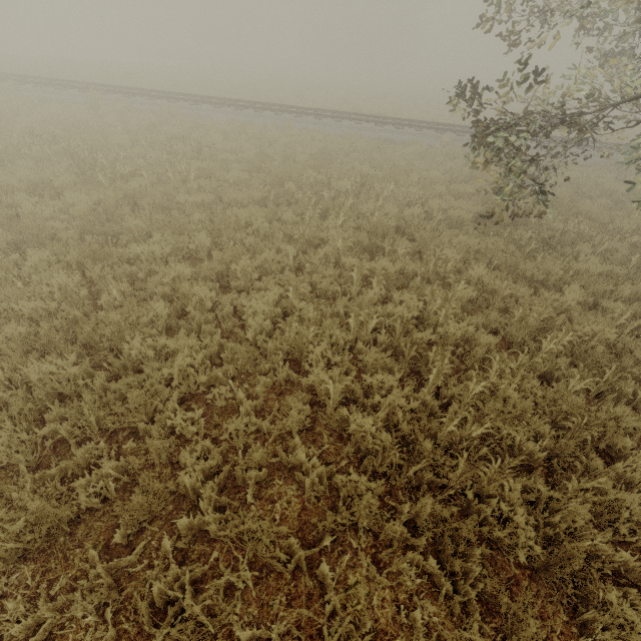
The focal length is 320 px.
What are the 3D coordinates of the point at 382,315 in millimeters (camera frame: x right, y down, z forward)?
(1126, -82, 5859)

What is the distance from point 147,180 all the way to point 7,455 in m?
7.59

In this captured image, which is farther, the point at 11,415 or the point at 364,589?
the point at 11,415

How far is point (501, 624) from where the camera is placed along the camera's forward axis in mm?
2980

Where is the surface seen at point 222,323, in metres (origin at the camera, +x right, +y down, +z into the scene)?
(-1.73, 0.04, 5.68)

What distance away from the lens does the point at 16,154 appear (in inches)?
400

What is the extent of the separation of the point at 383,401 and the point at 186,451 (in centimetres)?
247

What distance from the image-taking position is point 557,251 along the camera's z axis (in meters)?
8.44

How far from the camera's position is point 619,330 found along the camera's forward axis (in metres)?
6.09

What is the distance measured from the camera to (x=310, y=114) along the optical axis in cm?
1727

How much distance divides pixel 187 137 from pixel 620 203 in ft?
53.3

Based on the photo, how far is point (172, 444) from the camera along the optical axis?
3943mm

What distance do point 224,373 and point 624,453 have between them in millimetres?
5520

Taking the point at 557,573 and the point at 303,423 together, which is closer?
the point at 557,573

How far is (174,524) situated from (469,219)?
31.0ft

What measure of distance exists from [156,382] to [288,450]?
1914mm

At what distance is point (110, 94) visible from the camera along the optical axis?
56.9 ft

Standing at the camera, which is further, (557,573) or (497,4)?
(497,4)

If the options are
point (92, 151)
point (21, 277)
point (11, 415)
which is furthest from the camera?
point (92, 151)

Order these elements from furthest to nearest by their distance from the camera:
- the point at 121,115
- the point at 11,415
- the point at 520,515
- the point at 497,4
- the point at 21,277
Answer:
1. the point at 121,115
2. the point at 497,4
3. the point at 21,277
4. the point at 11,415
5. the point at 520,515

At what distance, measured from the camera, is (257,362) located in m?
4.79
